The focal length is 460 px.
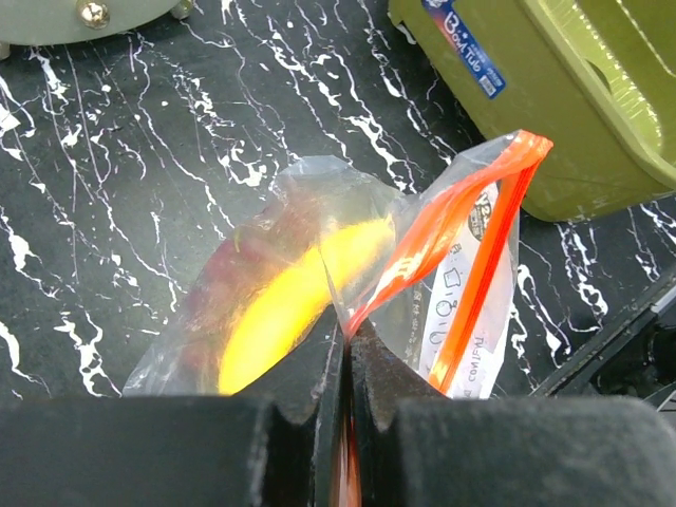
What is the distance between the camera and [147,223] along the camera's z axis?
1.259ft

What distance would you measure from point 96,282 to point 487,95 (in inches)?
15.03

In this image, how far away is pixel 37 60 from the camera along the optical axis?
392 millimetres

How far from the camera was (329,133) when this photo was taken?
449mm

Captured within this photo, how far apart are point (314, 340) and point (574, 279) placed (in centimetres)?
46.0

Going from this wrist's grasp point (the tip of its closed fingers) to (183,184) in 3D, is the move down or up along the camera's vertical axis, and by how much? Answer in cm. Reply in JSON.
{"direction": "up", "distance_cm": 8.0}

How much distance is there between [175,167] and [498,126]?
30.4 centimetres

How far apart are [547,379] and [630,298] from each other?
0.151 m

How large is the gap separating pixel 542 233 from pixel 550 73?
0.186 m

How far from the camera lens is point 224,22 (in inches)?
17.61

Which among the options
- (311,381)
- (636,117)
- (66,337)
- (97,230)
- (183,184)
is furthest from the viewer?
(636,117)

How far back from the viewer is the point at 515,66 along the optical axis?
38.5cm

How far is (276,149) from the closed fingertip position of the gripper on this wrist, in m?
0.311

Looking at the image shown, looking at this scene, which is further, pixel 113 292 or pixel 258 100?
pixel 258 100

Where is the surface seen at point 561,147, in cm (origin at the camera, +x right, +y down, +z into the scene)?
(19.5, -9.3, 39.1)

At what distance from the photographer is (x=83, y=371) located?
0.347m

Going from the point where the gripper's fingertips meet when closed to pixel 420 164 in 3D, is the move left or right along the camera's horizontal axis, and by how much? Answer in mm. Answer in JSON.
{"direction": "right", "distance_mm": 83}

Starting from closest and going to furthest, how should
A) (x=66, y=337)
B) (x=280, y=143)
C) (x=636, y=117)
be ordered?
(x=66, y=337) < (x=280, y=143) < (x=636, y=117)

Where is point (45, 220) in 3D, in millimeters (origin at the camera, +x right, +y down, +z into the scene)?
(-230, -26, 364)

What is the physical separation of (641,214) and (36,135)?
63.5cm

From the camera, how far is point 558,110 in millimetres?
373

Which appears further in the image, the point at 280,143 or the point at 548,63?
the point at 280,143

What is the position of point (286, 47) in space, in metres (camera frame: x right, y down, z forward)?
(-0.051, -0.207, 0.459)

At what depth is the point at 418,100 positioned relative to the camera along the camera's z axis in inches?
19.17

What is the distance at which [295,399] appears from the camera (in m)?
0.075

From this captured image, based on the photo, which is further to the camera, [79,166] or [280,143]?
[280,143]

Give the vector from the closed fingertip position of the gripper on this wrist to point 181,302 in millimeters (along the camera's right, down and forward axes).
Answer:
(-129, 20, 224)
